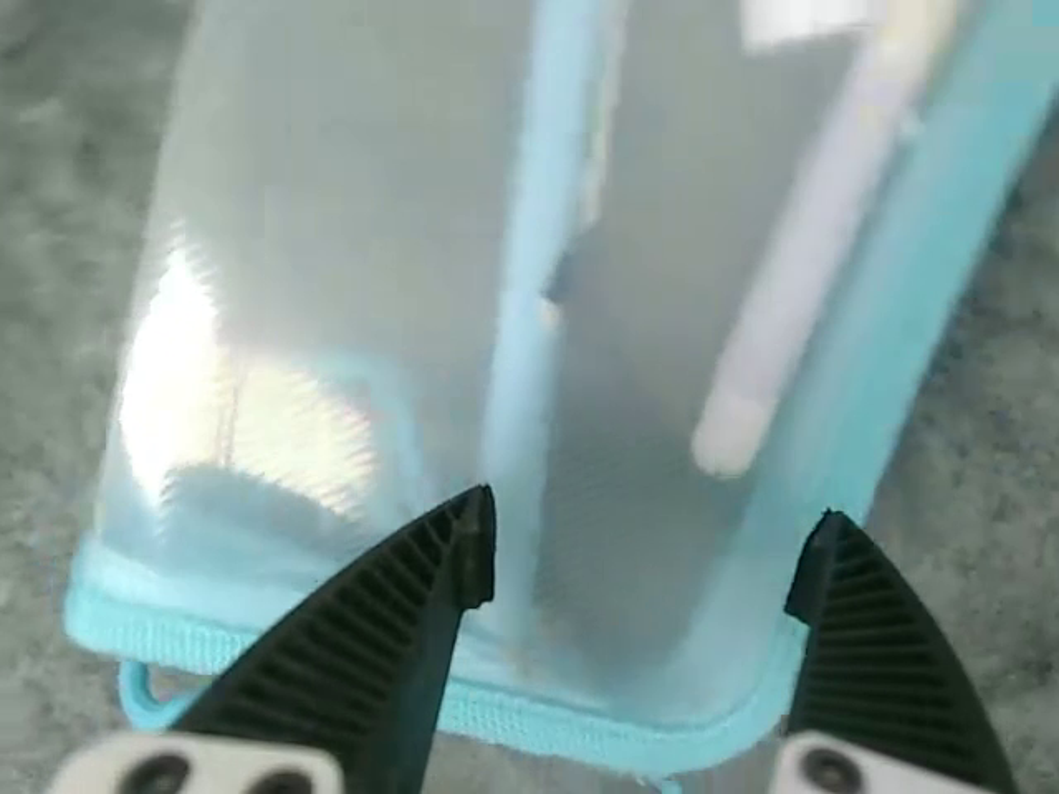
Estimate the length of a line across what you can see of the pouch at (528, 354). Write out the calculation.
Actual span ≈ 14.6 cm
Edge pixels: (133, 304), (911, 403)
Apparent span = √((911 − 133)² + (403 − 304)²) = 784 px
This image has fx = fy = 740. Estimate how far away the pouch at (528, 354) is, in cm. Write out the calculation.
Depth = focal length × actual span ÷ apparent span = 740 × 14.6 ÷ 784 = 13.8 cm
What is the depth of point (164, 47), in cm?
12.3
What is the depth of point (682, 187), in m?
0.132
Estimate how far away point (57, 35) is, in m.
0.122
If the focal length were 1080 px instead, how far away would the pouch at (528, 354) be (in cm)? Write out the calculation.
Depth = focal length × actual span ÷ apparent span = 1080 × 14.6 ÷ 784 = 20.1 cm
